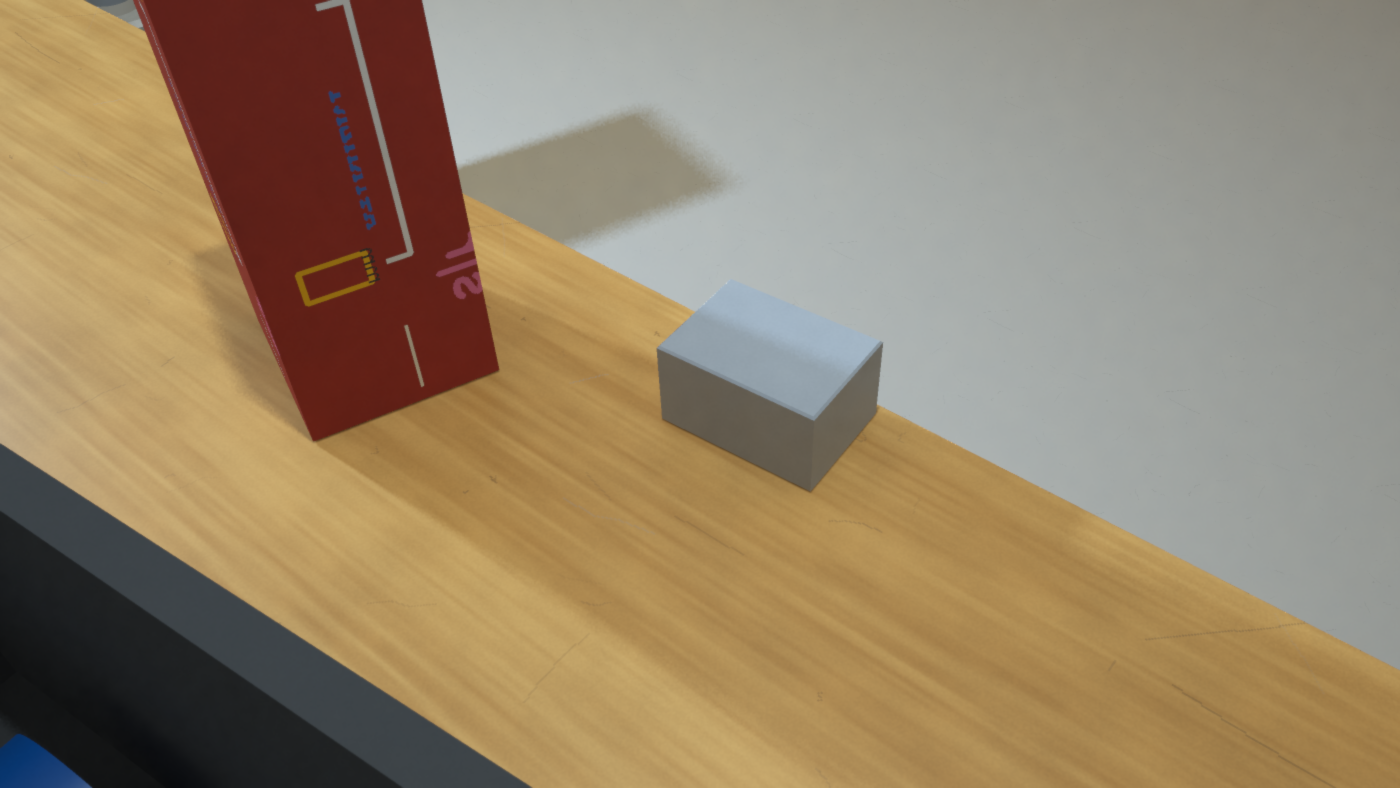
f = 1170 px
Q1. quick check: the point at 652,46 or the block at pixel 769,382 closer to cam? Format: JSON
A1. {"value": "block at pixel 769,382"}

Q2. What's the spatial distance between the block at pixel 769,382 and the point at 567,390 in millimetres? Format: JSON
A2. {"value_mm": 78}

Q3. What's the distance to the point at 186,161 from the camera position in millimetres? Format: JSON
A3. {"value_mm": 485}

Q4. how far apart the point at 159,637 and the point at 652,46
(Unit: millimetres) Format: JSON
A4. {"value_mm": 2342}

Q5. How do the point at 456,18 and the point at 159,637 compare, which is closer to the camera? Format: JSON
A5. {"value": "point at 159,637"}

